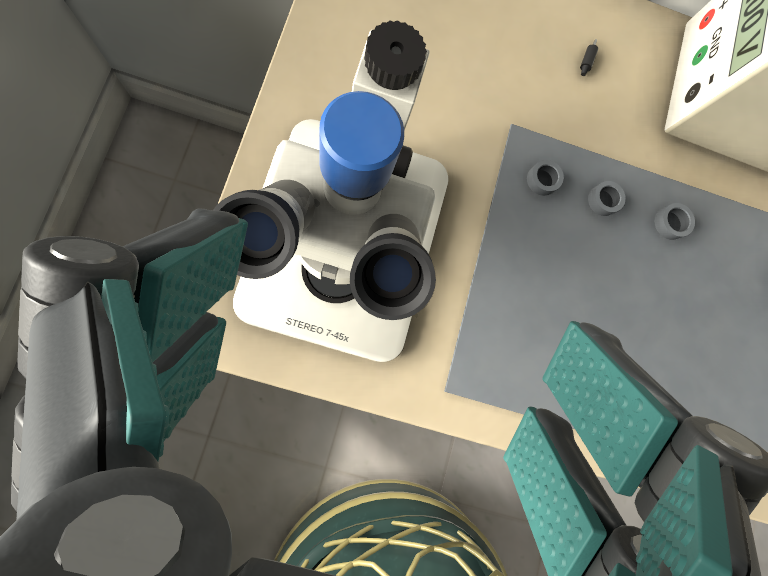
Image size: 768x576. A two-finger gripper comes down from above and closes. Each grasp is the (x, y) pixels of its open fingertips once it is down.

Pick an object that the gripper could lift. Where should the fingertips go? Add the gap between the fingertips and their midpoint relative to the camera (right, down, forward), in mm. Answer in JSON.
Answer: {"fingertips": [[659, 199], [683, 247]], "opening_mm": 61, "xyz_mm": [330, -75, 529]}

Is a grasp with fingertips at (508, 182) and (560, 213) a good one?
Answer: No

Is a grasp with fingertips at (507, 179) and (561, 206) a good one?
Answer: No

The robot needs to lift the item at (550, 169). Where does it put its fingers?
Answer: [[526, 160], [559, 199]]

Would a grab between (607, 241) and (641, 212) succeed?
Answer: No

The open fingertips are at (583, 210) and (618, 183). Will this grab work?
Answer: Yes

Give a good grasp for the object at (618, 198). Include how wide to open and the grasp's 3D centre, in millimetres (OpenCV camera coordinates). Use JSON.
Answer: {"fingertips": [[589, 178], [617, 221]], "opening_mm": 58, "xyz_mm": [249, -100, 522]}

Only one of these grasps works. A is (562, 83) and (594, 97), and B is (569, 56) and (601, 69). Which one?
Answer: B

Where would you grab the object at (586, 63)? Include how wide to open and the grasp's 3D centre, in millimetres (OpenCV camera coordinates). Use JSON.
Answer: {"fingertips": [[572, 57], [598, 68]], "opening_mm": 34, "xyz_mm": [241, -269, 550]}

